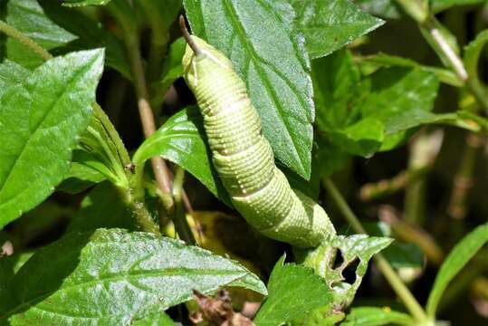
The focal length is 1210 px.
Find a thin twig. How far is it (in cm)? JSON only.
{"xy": [148, 116], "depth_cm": 28.2}
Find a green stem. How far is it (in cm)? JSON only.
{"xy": [377, 258], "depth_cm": 31.3}
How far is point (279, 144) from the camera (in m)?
0.259
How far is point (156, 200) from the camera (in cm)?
28.4
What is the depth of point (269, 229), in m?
0.272
